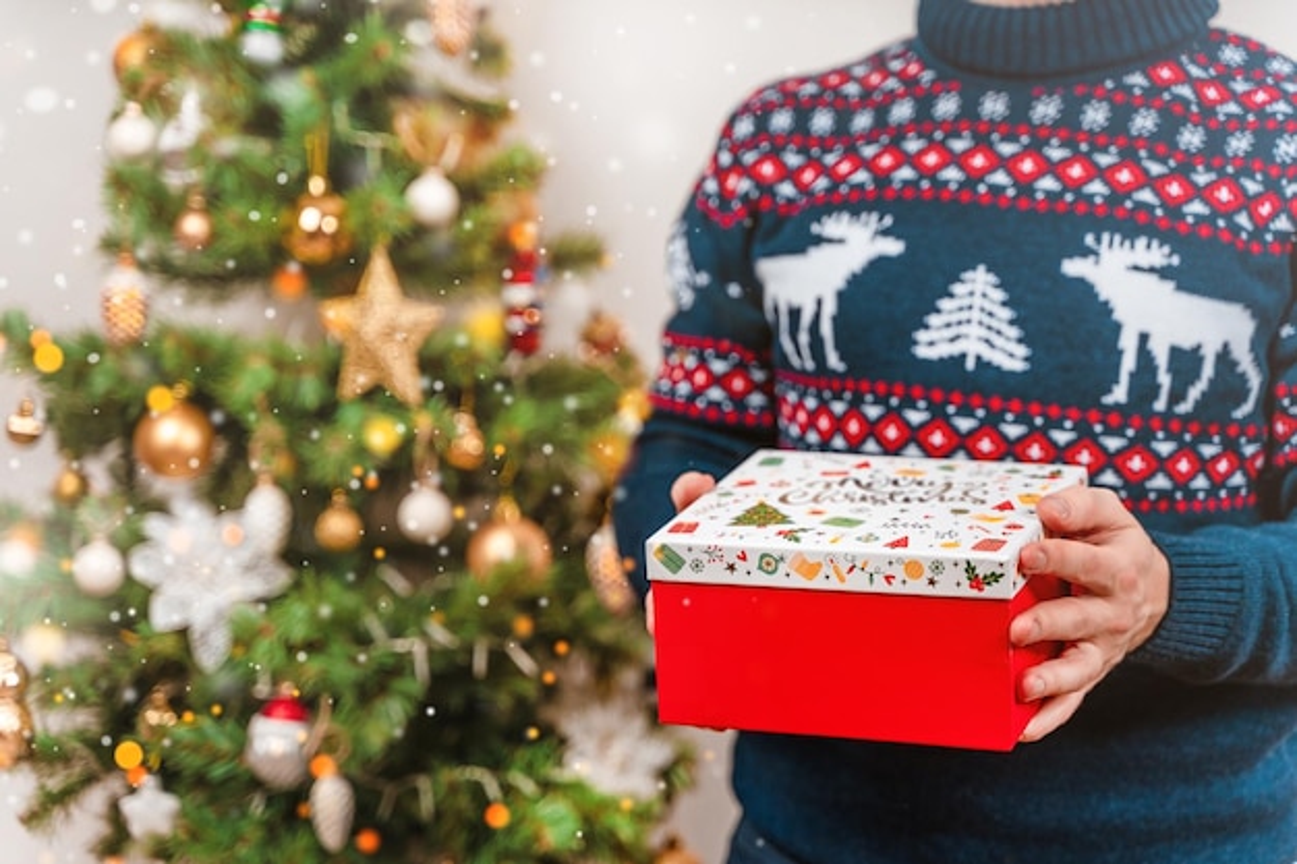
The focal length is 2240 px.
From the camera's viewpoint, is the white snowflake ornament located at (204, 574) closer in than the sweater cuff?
No.
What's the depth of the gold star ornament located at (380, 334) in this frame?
1.76m.
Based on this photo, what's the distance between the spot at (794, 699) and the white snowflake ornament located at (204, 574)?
0.75m.
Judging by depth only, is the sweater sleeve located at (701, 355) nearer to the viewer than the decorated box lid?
No.
